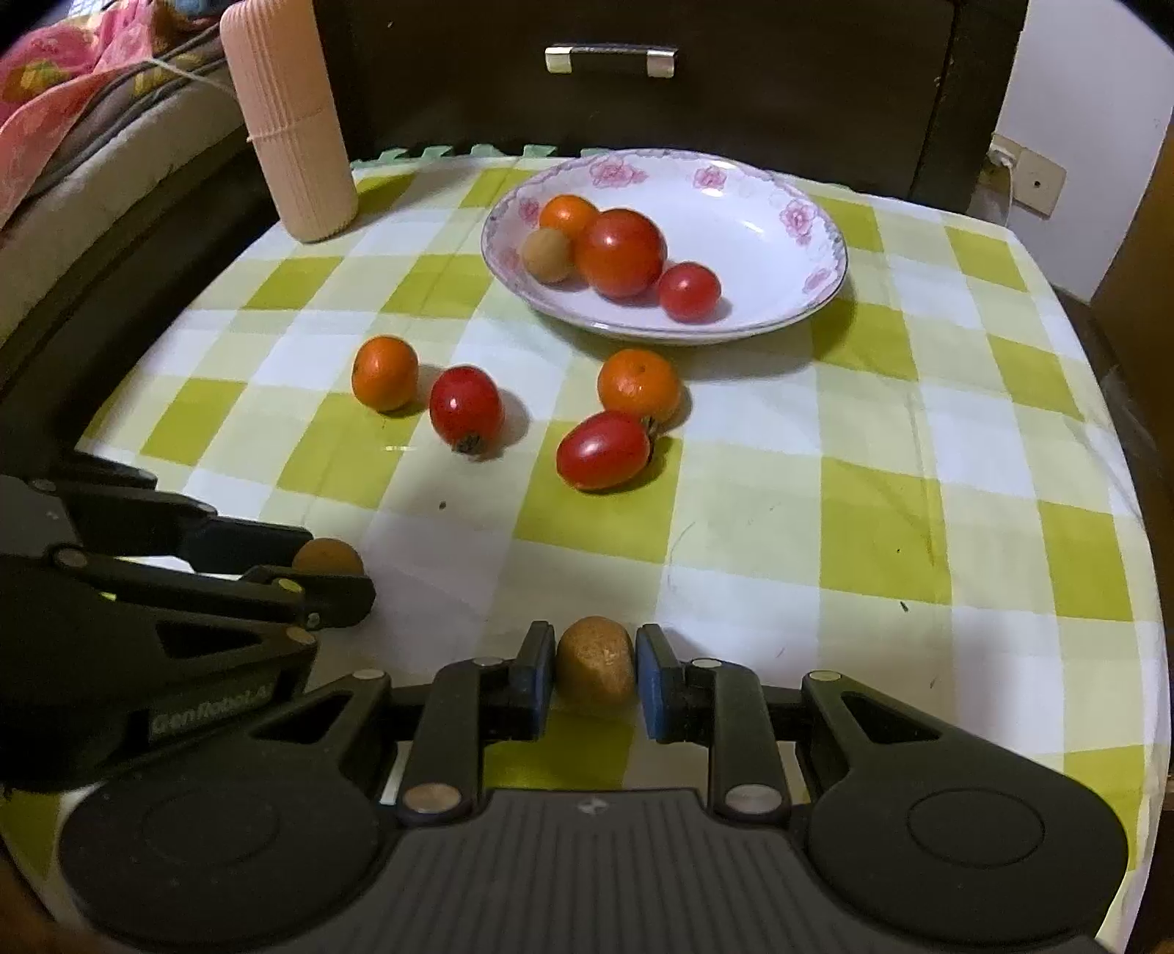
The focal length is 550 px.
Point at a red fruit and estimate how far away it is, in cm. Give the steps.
Location: (467, 412)
Endpoints: (439, 435), (492, 382)
Apparent span = √((492 - 439)² + (435 - 382)²) = 75 px
Real span ≈ 2.9 cm
Depth = focal length × real span / apparent span = 550 × 2.9 / 75 = 21.3 cm
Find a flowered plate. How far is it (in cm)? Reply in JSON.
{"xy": [776, 253], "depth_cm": 26.5}
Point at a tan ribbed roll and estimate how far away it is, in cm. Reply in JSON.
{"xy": [307, 150], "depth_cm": 25.3}
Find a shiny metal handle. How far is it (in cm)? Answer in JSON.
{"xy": [564, 57], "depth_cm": 28.3}
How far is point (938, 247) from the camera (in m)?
0.281
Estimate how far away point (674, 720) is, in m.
0.098
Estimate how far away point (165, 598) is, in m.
0.088
